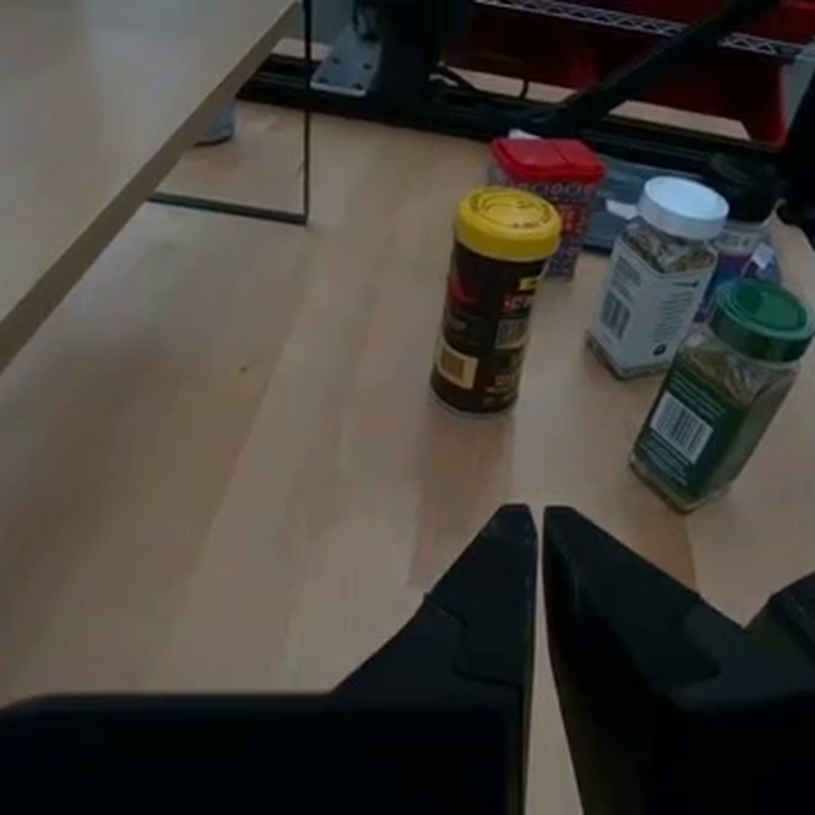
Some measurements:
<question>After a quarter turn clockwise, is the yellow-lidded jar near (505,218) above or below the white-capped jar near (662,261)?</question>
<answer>above</answer>
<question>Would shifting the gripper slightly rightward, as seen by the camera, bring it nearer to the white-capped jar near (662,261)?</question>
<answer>yes</answer>
